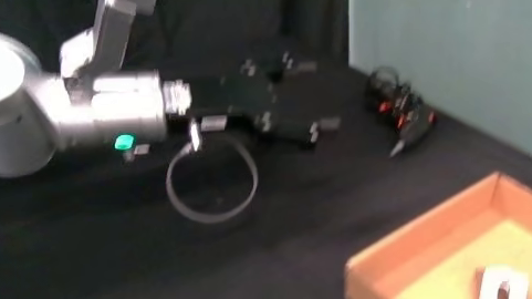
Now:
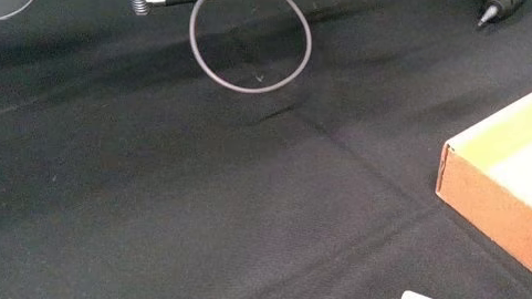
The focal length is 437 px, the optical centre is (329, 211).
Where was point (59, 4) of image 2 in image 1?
hidden
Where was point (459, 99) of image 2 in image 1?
[370, 218]
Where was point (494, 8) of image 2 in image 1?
[402, 144]
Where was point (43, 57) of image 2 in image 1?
[44, 180]
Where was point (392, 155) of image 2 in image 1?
[316, 265]
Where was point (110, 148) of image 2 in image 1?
[99, 261]
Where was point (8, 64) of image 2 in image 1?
[15, 187]
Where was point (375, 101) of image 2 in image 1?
[307, 220]
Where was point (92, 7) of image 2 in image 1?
hidden
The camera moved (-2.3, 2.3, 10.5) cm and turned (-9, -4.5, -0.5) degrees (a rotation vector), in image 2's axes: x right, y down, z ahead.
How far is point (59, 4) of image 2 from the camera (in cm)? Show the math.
Same point in image 1: hidden, so can't triangulate
Depth ≈ 43.9 cm
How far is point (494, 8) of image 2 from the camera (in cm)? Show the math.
Same point in image 1: (402, 144)
Lens distortion: small
With the camera's turn undone = (402, 144) rotated by (9, 4.5, 0.5) degrees = (442, 70)
Shift in y = 70 - 8 = 62 px
Pixels from centre = 70 - 211 = -141 px
Depth = (focal length * move down - pixels from centre * move ahead) / shift = (437 * 2.3 - (-141) * 10.5) / 62 = (1005.1 - (-1480.5)) / 62 = 2485.6 / 62 = 40.1 cm
